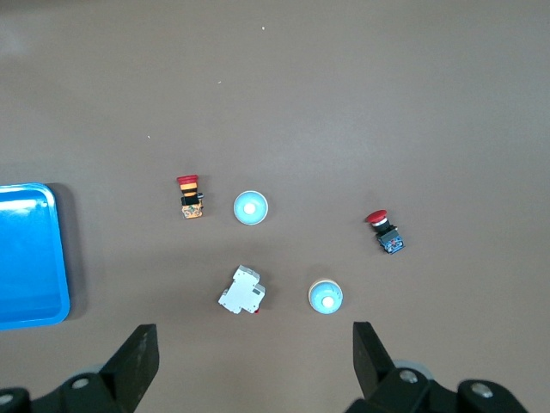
The depth at the spot at pixel [44, 297] is 64 centimeters.
The 3D distance between the spot at pixel [44, 297] and the spot at pixel [30, 289] comes to 3 centimeters.
From the spot at pixel [400, 205] to the spot at pixel [335, 15] it is 37 centimeters.
From the lens, the spot at pixel [400, 205] is about 63 centimeters away.
Seen from the camera, the spot at pixel [335, 15] lies at a depth of 61 centimeters.
